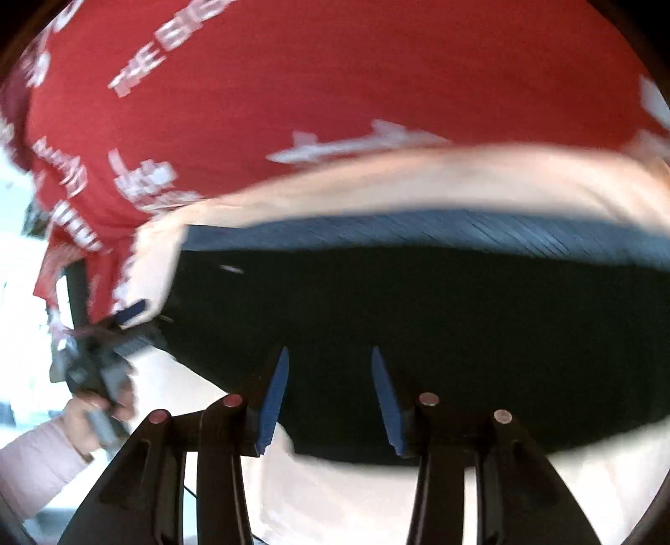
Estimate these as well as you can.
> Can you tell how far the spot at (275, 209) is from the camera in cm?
30.2 cm
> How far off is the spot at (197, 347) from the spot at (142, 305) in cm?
10.5 cm
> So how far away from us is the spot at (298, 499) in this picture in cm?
19.9 cm
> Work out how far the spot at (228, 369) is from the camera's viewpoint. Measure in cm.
24.2 cm
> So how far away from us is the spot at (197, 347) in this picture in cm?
27.1 cm
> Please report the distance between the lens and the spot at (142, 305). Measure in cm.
27.7 cm
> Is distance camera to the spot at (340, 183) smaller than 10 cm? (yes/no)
No
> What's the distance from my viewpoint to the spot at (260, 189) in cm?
29.9 cm
